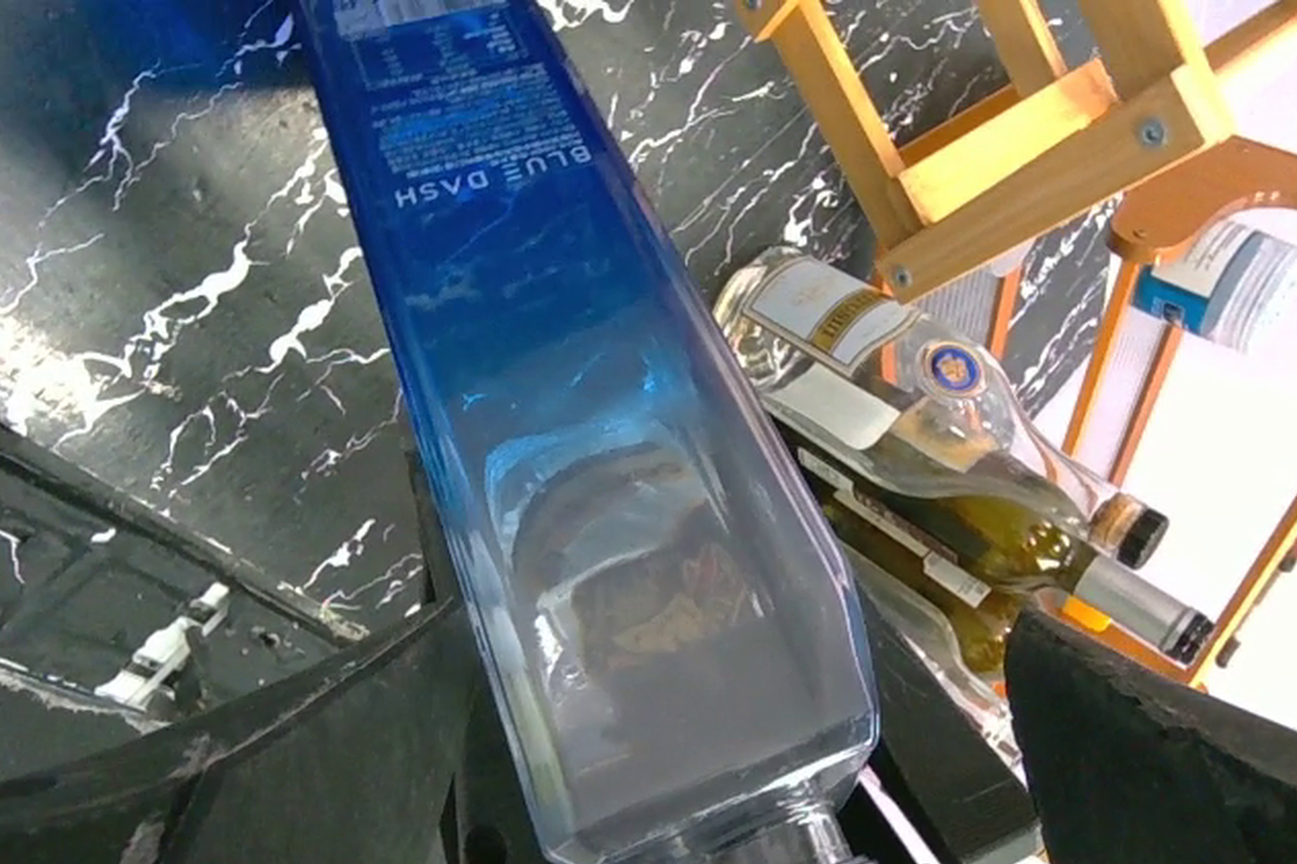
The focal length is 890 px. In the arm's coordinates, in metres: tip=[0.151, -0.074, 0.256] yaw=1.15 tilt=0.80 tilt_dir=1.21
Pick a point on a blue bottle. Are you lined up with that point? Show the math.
Blue bottle: at (665, 616)
Going straight down, the gripper lands at: (158, 137)
Gap right in the image ≈ -0.016 m, ignoring height (the point only appears right of the landing spot because of the viewpoint)
Gap up in the image ≈ 0.017 m, ignoring height (the point only appears below the landing spot because of the viewpoint)
Image right, in the arm's axes = (cos(yaw), sin(yaw)) = (cos(1.15), sin(1.15)) = (0.408, 0.913)
Image up, in the arm's axes = (-sin(yaw), cos(yaw)) = (-0.913, 0.408)
Move = gap right * image right + gap up * image up = -0.016 * (0.408, 0.913) + 0.017 * (-0.913, 0.408) = (-0.022, -0.008) m
Target = tip + move = (0.151, -0.074) + (-0.022, -0.008) = (0.129, -0.082) m
Length of the move = sqrt((-0.022)^2 + (-0.008)^2) = 0.023 m
Lined up (within 0.02 m)? 0.023 >= 0.02, so no
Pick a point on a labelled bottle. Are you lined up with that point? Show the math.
Labelled bottle: at (895, 395)
Going straight down, the gripper lands at: (158, 137)
Gap right in the image ≈ 0.231 m
Gap up in the image ≈ -0.167 m
Image right, in the arm's axes = (cos(yaw), sin(yaw)) = (cos(1.15), sin(1.15)) = (0.408, 0.913)
Image up, in the arm's axes = (-sin(yaw), cos(yaw)) = (-0.913, 0.408)
Move = gap right * image right + gap up * image up = 0.231 * (0.408, 0.913) + (-0.167) * (-0.913, 0.408) = (0.247, 0.143) m
Target = tip + move = (0.151, -0.074) + (0.247, 0.143) = (0.398, 0.069) m
Length of the move = sqrt(0.247^2 + 0.143^2) = 0.285 m
Lined up (within 0.02 m)? 0.285 >= 0.02, so no
